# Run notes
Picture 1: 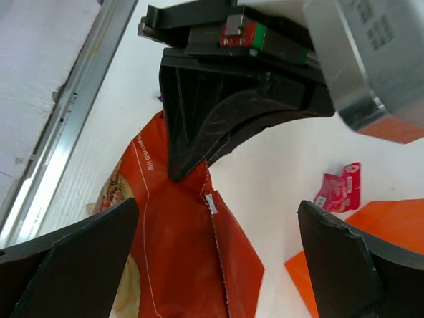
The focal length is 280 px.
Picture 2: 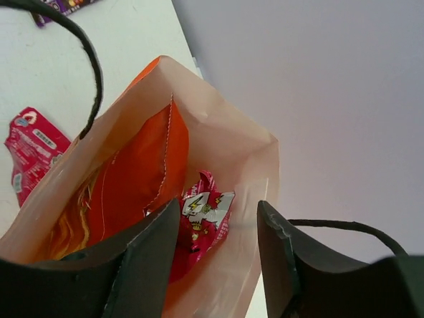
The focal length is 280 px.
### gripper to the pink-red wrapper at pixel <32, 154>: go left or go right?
left

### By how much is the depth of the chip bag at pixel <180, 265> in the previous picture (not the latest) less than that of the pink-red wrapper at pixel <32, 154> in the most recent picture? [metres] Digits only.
0.161

